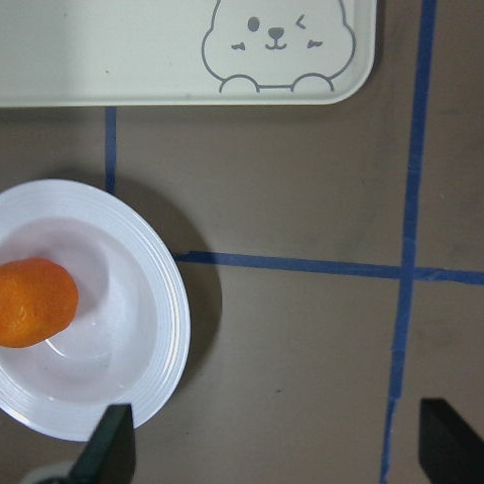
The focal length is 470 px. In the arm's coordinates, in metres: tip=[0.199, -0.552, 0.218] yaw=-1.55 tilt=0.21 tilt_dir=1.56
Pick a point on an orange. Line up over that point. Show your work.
Orange: at (27, 297)
Going straight down, the gripper lands at: (313, 291)
Offset right in the image ≈ -0.205 m
Offset up in the image ≈ 0.004 m
Image right, in the arm's axes = (cos(yaw), sin(yaw)) = (cos(-1.55), sin(-1.55)) = (0.021, -1.000)
Image up, in the arm's axes = (-sin(yaw), cos(yaw)) = (1.000, 0.021)
Move = offset right × image right + offset up × image up = -0.205 × (0.021, -1.000) + 0.004 × (1.000, 0.021) = (0.000, 0.205) m
Goal = tip + move = (0.199, -0.552) + (0.000, 0.205) = (0.199, -0.347) m
Length of the move = √(0.000² + 0.205²) = 0.205 m
Already lined up (within 0.02 m)? 0.205 ≥ 0.02, so no
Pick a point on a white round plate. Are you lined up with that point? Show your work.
White round plate: at (121, 353)
Going straight down, the gripper lands at: (313, 291)
Offset right in the image ≈ -0.166 m
Offset up in the image ≈ -0.058 m
Image right, in the arm's axes = (cos(yaw), sin(yaw)) = (cos(-1.55), sin(-1.55)) = (0.021, -1.000)
Image up, in the arm's axes = (-sin(yaw), cos(yaw)) = (1.000, 0.021)
Move = offset right × image right + offset up × image up = -0.166 × (0.021, -1.000) + (-0.058) × (1.000, 0.021) = (-0.061, 0.165) m
Goal = tip + move = (0.199, -0.552) + (-0.061, 0.165) = (0.138, -0.387) m
Length of the move = √((-0.061)² + 0.165²) = 0.176 m
Lined up (within 0.02 m)? 0.176 ≥ 0.02, so no
